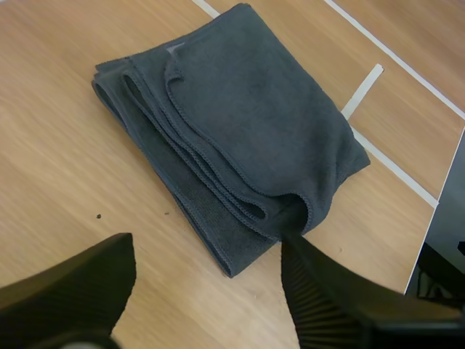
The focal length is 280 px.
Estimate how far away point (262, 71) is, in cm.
27.3
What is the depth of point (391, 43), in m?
0.395
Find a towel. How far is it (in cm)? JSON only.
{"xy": [240, 139], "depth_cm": 24.6}
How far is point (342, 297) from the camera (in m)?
0.063
